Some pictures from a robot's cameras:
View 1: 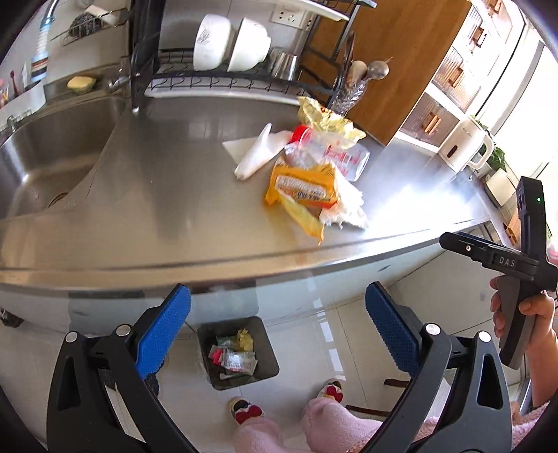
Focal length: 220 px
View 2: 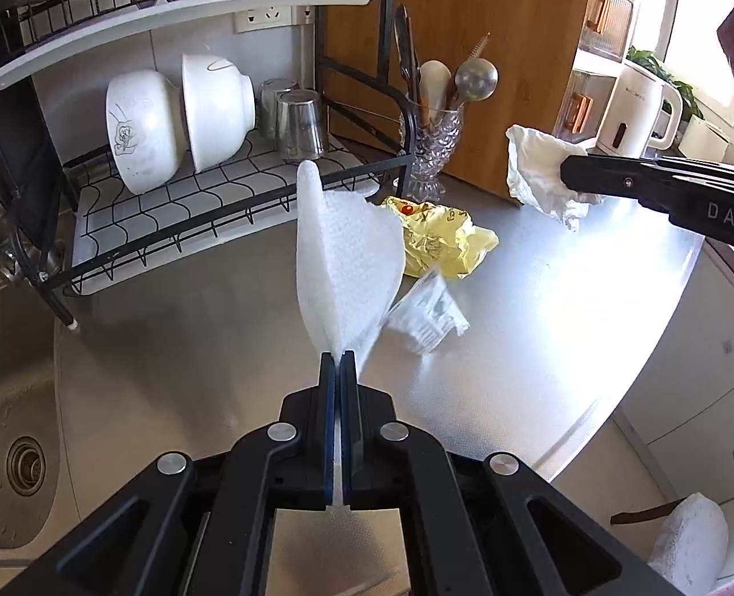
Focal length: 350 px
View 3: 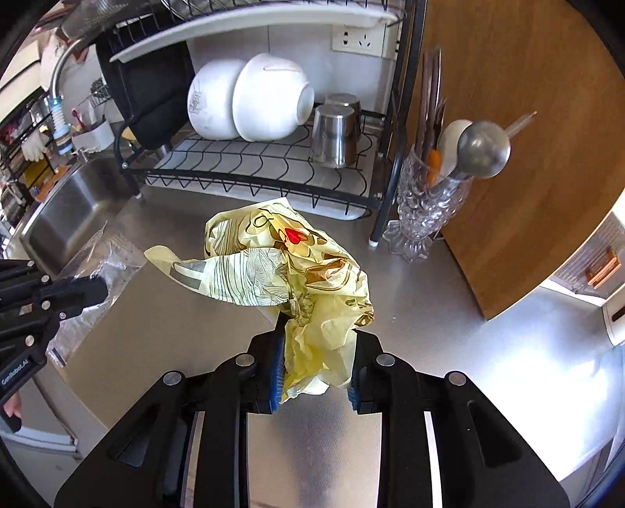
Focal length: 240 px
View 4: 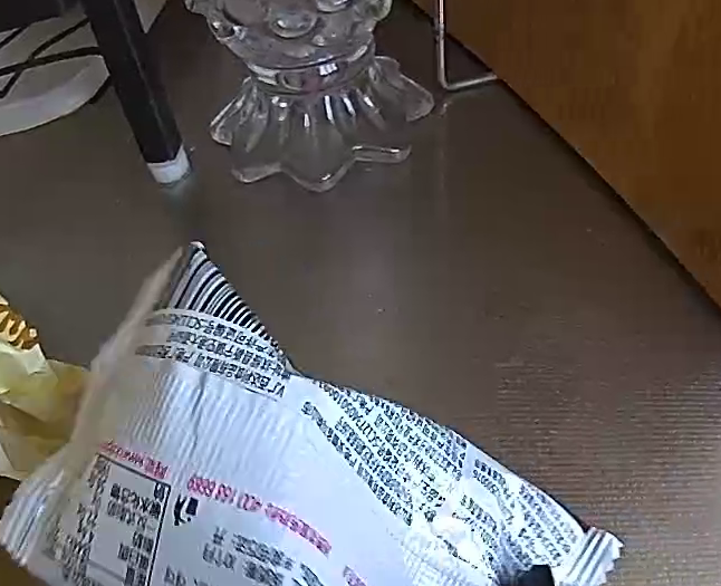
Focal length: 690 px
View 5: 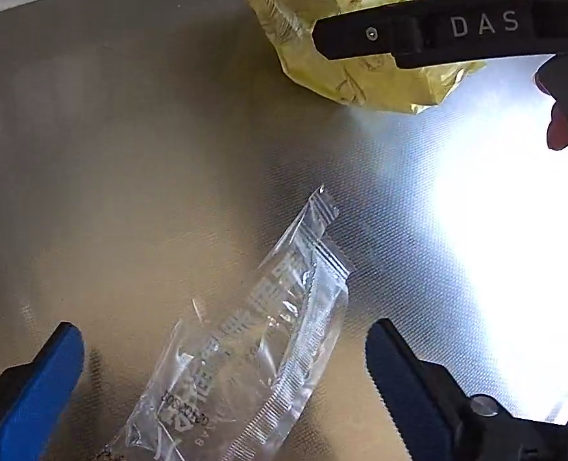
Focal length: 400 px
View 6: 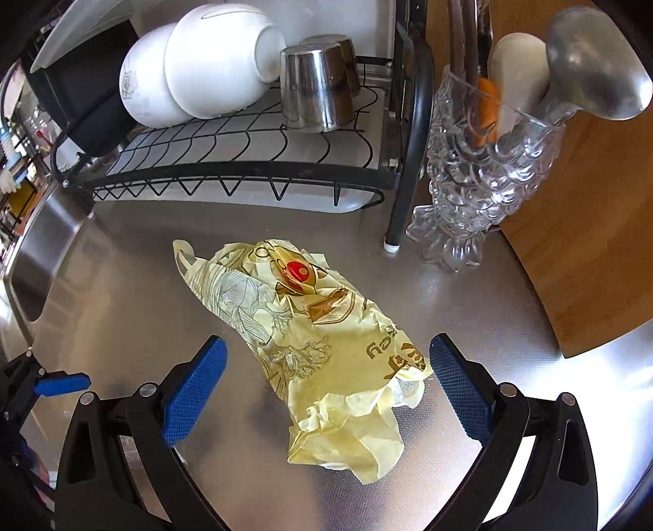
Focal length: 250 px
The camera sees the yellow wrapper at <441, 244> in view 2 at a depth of 32.4 centimeters.
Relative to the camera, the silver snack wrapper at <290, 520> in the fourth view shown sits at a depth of 8.7 centimeters.
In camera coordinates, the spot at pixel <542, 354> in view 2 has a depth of 30.8 centimeters.
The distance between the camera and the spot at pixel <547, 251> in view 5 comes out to 21.3 centimeters.
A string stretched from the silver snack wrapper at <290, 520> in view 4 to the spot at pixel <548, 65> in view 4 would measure 15.4 centimeters.
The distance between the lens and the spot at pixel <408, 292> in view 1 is 108.4 centimeters.
